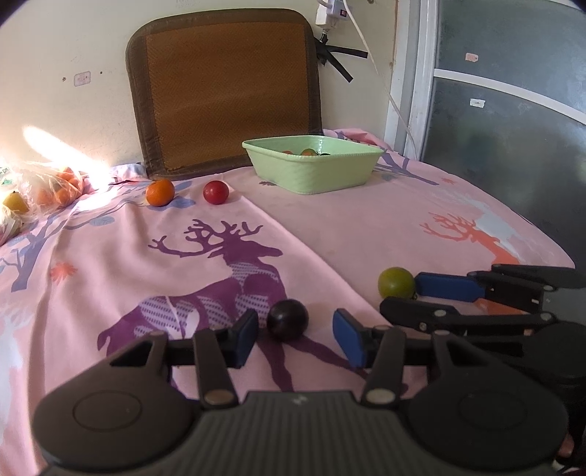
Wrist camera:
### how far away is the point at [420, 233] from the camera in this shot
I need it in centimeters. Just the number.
27.8

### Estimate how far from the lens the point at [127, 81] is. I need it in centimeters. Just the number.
34.3

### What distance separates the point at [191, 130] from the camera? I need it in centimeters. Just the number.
44.7

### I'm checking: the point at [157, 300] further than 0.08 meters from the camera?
yep

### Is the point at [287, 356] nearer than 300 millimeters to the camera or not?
yep

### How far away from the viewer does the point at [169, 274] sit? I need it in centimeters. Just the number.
19.5

